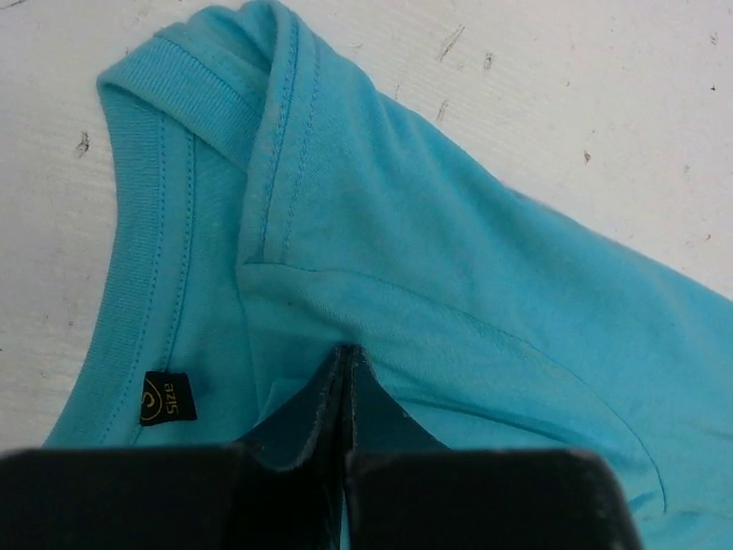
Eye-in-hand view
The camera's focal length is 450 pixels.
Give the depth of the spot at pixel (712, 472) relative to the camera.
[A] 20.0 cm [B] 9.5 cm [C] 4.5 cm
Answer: A
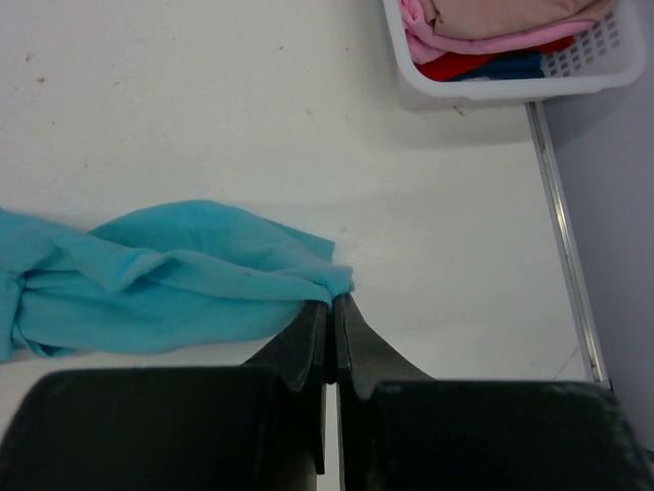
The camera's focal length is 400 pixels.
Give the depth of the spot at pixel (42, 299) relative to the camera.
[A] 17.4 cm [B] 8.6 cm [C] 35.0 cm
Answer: C
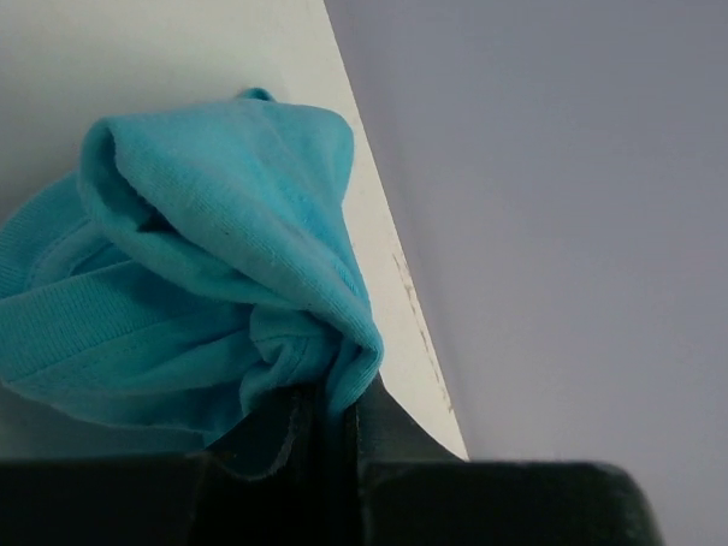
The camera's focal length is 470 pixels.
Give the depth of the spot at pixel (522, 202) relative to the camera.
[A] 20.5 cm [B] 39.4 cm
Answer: B
